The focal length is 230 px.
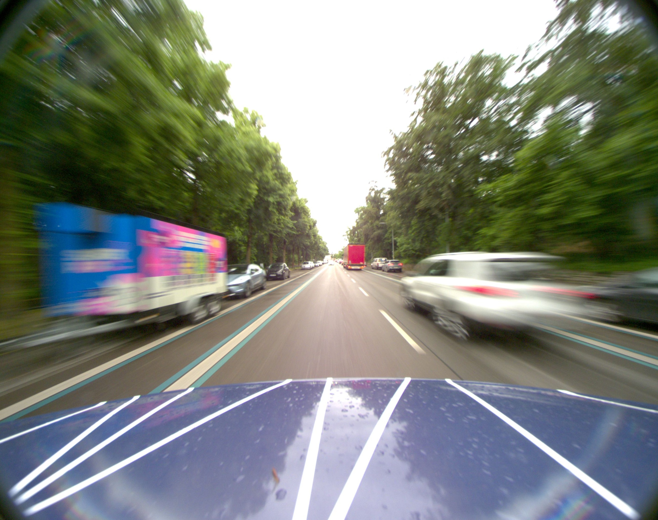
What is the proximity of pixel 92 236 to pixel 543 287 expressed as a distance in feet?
24.0

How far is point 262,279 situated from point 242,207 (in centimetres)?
521

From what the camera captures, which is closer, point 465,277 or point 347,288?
point 465,277

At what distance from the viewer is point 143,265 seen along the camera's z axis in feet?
15.3

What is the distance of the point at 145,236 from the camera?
15.5 feet

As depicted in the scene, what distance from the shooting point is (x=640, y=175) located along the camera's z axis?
7.96 m

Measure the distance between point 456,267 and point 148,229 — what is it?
20.8 ft

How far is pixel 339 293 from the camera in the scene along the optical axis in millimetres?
11462

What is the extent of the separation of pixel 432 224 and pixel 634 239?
1220 cm

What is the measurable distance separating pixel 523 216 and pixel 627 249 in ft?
14.3

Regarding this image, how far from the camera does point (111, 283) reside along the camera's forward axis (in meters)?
4.49

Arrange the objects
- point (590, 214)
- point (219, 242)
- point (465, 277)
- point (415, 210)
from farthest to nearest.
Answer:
1. point (415, 210)
2. point (590, 214)
3. point (219, 242)
4. point (465, 277)

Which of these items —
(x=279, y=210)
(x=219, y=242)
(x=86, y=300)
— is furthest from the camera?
(x=279, y=210)

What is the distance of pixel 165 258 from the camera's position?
5.27 m

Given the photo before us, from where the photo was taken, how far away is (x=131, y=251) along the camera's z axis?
4471mm

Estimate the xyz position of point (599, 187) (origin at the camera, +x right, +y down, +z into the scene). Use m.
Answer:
(10.98, -3.06, 9.42)

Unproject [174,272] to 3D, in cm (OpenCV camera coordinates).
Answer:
(-372, 23, 552)

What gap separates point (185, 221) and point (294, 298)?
50.3 feet

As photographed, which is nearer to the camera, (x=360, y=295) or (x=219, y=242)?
(x=219, y=242)

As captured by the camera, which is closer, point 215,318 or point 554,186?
point 215,318

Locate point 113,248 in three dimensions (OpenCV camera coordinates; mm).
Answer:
(-4231, -279, 4501)

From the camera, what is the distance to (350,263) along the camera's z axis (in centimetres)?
3352

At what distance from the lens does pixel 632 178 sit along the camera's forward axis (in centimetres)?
805
